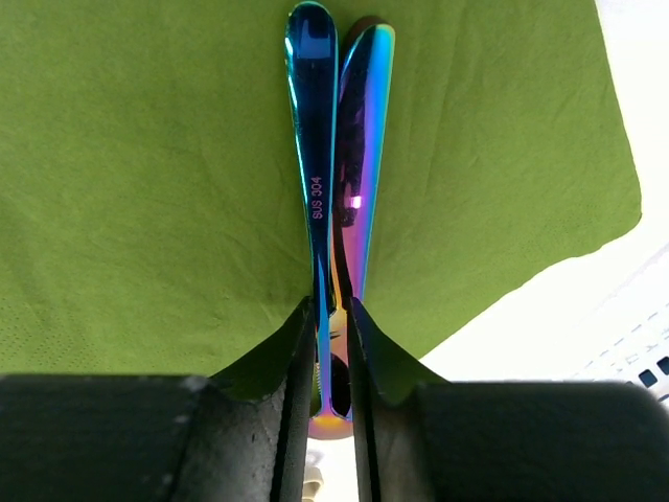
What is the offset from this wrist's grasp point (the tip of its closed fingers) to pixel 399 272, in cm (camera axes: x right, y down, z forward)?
(2.7, -1.0, 0.5)

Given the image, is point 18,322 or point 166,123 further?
point 18,322

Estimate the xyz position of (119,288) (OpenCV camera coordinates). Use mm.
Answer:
(-63, 11, 119)

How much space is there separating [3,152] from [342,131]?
7.4 cm

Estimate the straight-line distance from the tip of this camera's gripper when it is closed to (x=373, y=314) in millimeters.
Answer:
28

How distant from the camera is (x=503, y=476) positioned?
28mm

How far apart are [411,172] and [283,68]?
50mm

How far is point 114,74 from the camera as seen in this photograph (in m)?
0.081

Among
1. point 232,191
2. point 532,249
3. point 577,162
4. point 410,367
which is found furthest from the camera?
point 532,249

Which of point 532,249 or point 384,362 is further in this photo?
point 532,249

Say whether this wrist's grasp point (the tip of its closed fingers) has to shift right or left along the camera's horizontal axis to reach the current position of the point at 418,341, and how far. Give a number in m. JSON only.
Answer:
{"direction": "right", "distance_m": 0.042}

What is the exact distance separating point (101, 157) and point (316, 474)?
10.31 inches

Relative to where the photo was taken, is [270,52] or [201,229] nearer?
[270,52]

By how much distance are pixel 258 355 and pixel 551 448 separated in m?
0.066

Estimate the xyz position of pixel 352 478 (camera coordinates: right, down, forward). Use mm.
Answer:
(13, 179, 319)

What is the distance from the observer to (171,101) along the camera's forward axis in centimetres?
8.8

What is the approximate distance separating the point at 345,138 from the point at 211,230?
0.045 metres

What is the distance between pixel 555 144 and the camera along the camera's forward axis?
132mm

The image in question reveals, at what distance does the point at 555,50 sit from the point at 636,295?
0.553ft

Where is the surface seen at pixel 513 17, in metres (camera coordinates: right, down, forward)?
(0.043, -0.057, 0.099)

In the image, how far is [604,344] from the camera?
8.78 inches

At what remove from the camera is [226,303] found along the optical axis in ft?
0.450

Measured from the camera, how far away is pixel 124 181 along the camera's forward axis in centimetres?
9.7

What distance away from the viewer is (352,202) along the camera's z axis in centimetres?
11.7

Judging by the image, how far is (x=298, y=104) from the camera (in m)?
0.094

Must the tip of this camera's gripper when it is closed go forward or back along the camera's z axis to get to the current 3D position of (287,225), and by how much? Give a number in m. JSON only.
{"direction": "back", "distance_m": 0.027}

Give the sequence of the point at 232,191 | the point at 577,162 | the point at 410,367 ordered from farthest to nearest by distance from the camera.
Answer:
the point at 577,162, the point at 232,191, the point at 410,367
